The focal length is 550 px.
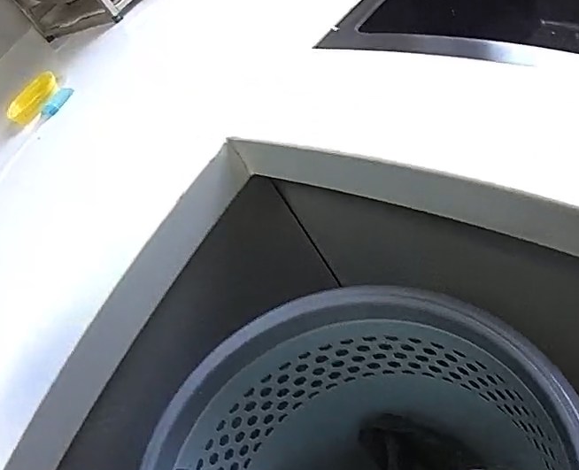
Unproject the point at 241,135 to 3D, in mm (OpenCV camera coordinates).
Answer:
(-31, -65, 347)

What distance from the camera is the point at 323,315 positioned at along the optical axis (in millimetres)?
319

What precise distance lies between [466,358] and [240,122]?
207mm

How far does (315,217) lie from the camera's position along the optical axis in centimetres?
42.7

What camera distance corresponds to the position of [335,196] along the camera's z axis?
383 millimetres

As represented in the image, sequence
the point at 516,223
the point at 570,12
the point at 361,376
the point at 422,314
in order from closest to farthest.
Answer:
the point at 516,223 < the point at 422,314 < the point at 361,376 < the point at 570,12

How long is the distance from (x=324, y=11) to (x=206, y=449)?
342 mm

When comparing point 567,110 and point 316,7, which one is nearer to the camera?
point 567,110

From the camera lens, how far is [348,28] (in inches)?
15.10

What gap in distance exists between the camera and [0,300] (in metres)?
0.369

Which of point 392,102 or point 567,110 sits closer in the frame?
point 567,110

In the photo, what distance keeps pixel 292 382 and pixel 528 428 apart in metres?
0.161

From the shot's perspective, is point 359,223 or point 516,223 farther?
point 359,223

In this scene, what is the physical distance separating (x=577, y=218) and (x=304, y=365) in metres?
0.205

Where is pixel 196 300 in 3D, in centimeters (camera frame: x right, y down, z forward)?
(-6.3, 4.4, 36.8)

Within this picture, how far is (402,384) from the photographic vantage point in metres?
0.369

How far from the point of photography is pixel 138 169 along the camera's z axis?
0.380 metres

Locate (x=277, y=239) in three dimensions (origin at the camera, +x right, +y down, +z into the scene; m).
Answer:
(-0.009, 0.003, 0.425)

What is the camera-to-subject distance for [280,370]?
0.348 metres

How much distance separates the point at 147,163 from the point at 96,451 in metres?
0.201

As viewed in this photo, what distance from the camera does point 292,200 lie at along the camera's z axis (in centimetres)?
42.5

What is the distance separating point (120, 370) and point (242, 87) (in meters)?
0.214

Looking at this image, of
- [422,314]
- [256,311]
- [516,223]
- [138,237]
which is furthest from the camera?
[256,311]
